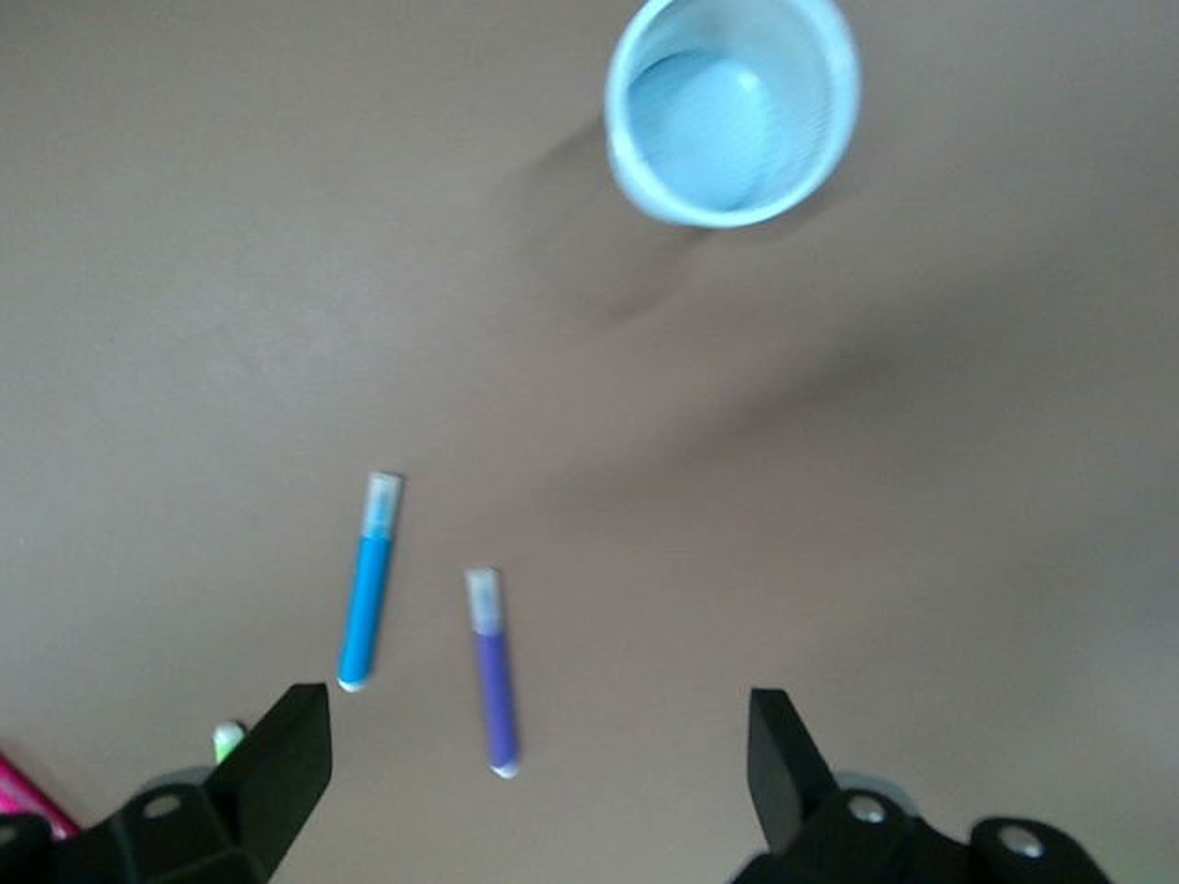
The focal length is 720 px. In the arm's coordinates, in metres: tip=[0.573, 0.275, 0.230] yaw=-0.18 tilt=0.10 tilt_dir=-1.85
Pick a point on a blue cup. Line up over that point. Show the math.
Blue cup: pixel (732, 105)
Going straight down, the gripper lands at: (574, 460)
Gap right in the picture ≈ 0.080 m
Gap up in the picture ≈ 0.180 m
Picture right, in the arm's axes = (cos(yaw), sin(yaw)) = (cos(-0.18), sin(-0.18)) = (0.984, -0.179)
Picture up, in the arm's axes = (-sin(yaw), cos(yaw)) = (0.179, 0.984)
Move = gap right · picture right + gap up · picture up = 0.080 · (0.984, -0.179) + 0.180 · (0.179, 0.984) = (0.111, 0.163) m
Target = tip + move = (0.573, 0.275) + (0.111, 0.163) = (0.684, 0.438) m
Length of the move = √(0.111² + 0.163²) = 0.197 m
Lined up before the move (within 0.02 m)? 0.197 ≥ 0.02, so no
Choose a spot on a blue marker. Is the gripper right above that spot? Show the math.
Blue marker: pixel (369, 581)
Going straight down, the gripper lands at: (574, 460)
Gap right in the picture ≈ -0.118 m
Gap up in the picture ≈ -0.068 m
Picture right, in the arm's axes = (cos(yaw), sin(yaw)) = (cos(-0.18), sin(-0.18)) = (0.984, -0.179)
Picture up, in the arm's axes = (-sin(yaw), cos(yaw)) = (0.179, 0.984)
Move = gap right · picture right + gap up · picture up = -0.118 · (0.984, -0.179) + (-0.068) · (0.179, 0.984) = (-0.128, -0.046) m
Target = tip + move = (0.573, 0.275) + (-0.128, -0.046) = (0.445, 0.229) m
Length of the move = √((-0.128)² + (-0.046)²) = 0.136 m
Lined up (within 0.02 m)? 0.136 ≥ 0.02, so no
